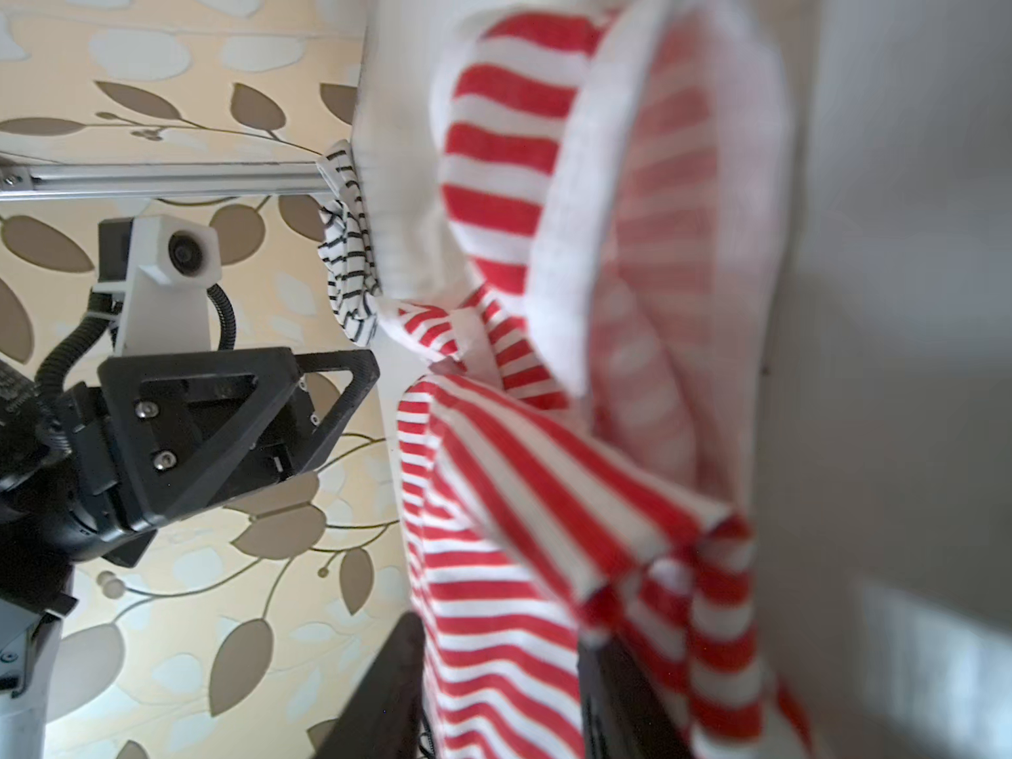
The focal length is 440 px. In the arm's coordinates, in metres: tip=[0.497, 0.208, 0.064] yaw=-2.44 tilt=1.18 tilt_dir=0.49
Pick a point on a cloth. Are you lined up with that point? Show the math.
Cloth: pixel (347, 239)
Going straight down, the gripper lands at: (651, 576)
Error right in the image: about -0.429 m
Error up in the image: about 0.085 m
Image right, in the arm's axes = (cos(yaw), sin(yaw)) = (cos(-2.44), sin(-2.44)) = (-0.764, -0.645)
Image up, in the arm's axes = (-sin(yaw), cos(yaw)) = (0.645, -0.764)
Move = error right * image right + error up * image up = -0.429 * (-0.764, -0.645) + 0.085 * (0.645, -0.764) = (0.383, 0.212) m
New position = tip + move = (0.497, 0.208) + (0.383, 0.212) = (0.880, 0.420) m
Distance to move = sqrt(0.383^2 + 0.212^2) = 0.438 m
Lined up (within 0.02 m)? 0.438 >= 0.02, so no
